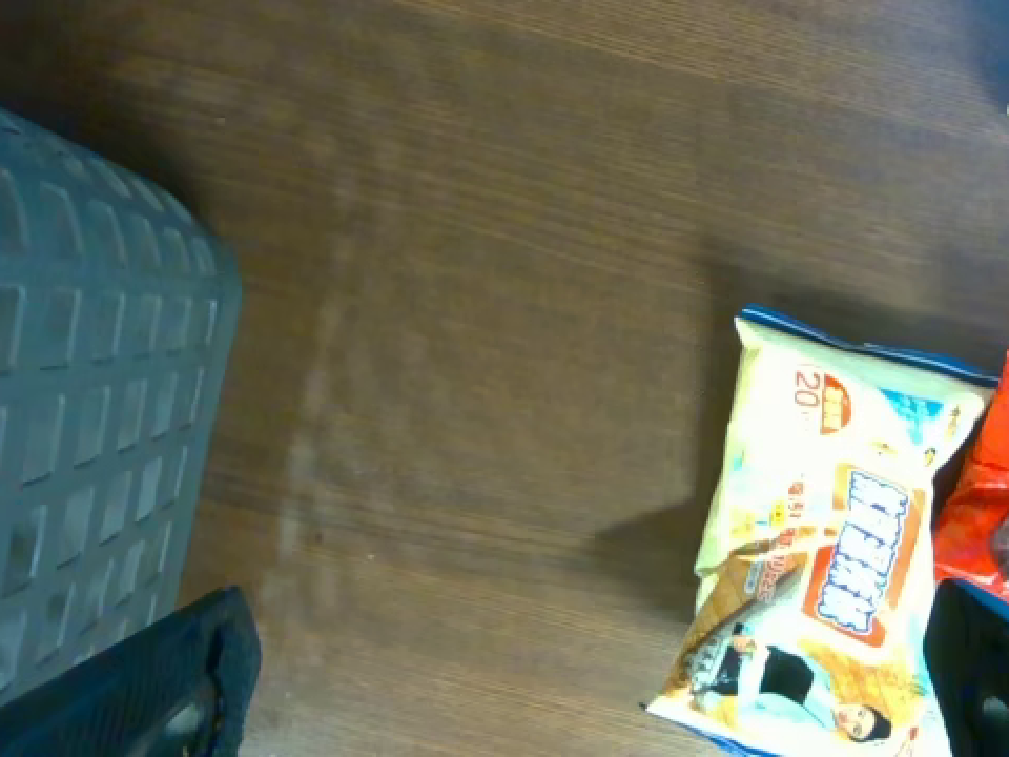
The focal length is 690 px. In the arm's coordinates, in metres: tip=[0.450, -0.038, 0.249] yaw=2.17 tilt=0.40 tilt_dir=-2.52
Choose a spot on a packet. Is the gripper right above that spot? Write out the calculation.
Packet: pixel (797, 671)
Spot straight below the gripper: (599, 416)
Offset right in the image: about 0.092 m
Offset up in the image: about -0.113 m
Image right, in the arm's axes = (cos(yaw), sin(yaw)) = (cos(2.17), sin(2.17)) = (-0.564, 0.826)
Image up, in the arm's axes = (-sin(yaw), cos(yaw)) = (-0.826, -0.564)
Move = offset right * image right + offset up * image up = 0.092 * (-0.564, 0.826) + (-0.113) * (-0.826, -0.564) = (0.041, 0.140) m
Goal = tip + move = (0.450, -0.038) + (0.041, 0.140) = (0.491, 0.102) m
Distance to move = sqrt(0.041^2 + 0.140^2) = 0.146 m
Lined up (within 0.02 m)? 0.146 >= 0.02, so no
